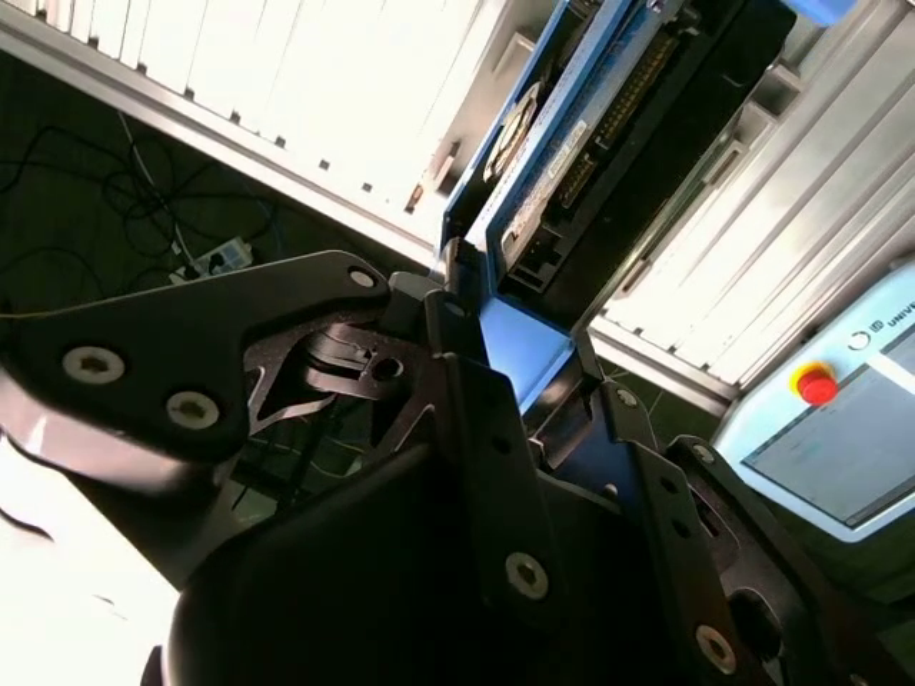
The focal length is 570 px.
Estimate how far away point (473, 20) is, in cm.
41.0
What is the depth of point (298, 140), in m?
0.464
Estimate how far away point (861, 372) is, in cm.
49.7
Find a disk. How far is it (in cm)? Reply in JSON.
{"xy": [601, 129], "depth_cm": 12.4}
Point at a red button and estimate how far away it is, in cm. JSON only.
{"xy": [815, 383], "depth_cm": 48.3}
